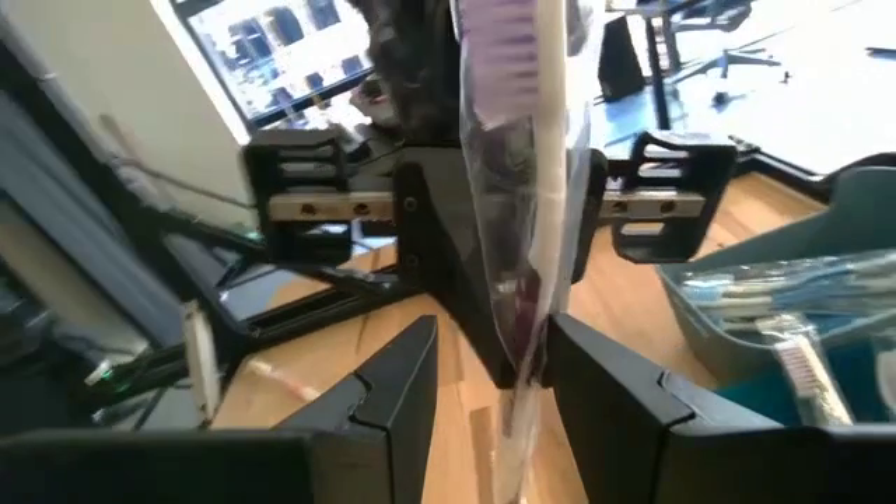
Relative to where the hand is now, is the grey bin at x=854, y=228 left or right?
Should be right.

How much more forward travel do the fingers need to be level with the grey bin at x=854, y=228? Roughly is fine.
I'd say 26 centimeters.

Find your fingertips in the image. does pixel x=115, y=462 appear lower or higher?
In the image, pixel x=115, y=462 appears lower than the fingertips.

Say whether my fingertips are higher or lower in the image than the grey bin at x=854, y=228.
In the image, the fingertips appear lower than the grey bin at x=854, y=228.

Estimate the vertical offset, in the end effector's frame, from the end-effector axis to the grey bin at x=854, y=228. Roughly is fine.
The gripper should go 6 centimeters down.

